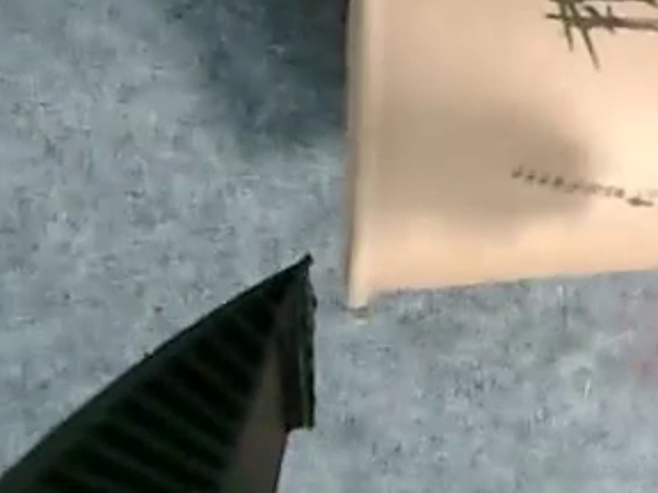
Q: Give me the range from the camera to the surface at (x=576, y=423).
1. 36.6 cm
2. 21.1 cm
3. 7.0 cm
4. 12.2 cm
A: 2.
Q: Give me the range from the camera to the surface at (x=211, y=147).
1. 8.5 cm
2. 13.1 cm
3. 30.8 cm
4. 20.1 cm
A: 4.
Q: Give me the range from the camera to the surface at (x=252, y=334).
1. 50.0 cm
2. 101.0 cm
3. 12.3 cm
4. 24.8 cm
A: 3.
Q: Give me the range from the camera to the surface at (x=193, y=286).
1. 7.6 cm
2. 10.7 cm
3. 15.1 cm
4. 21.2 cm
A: 4.
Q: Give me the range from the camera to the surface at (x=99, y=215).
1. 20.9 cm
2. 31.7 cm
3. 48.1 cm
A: 1.
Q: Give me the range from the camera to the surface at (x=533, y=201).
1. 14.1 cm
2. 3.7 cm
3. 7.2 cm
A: 1.
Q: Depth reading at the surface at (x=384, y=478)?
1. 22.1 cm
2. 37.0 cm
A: 1.
